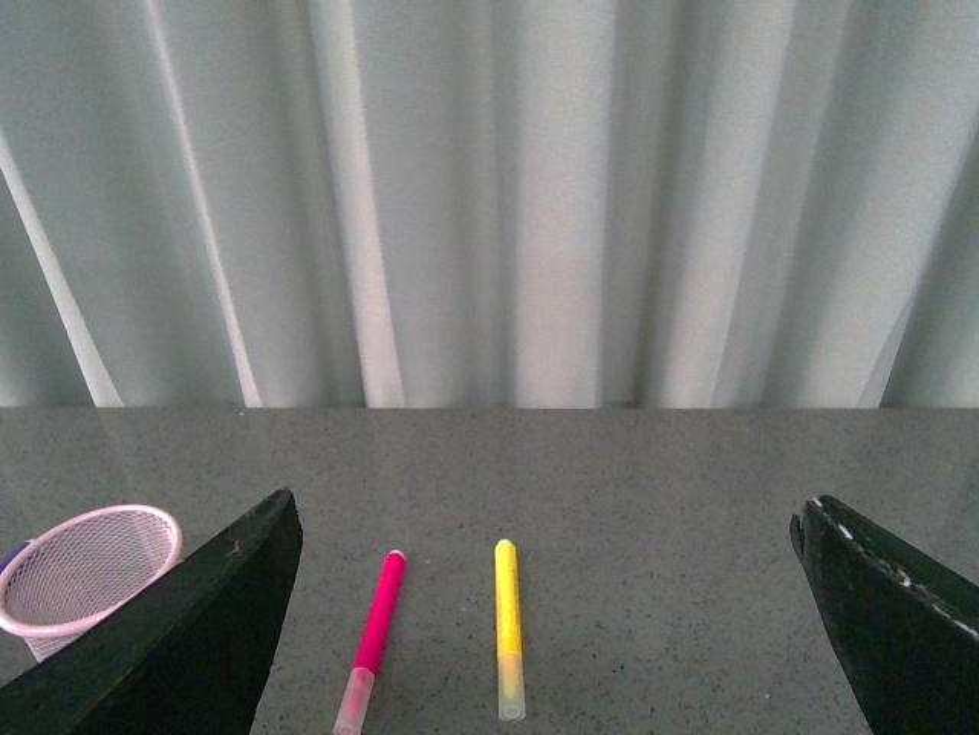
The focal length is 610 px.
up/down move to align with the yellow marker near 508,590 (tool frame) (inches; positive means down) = 10.7
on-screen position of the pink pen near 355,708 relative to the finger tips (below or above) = below
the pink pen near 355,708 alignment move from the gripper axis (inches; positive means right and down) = -3.4, 11.0
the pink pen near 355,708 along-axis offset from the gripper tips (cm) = 13.4
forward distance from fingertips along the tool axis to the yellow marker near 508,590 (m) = 0.216
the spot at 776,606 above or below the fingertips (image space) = below
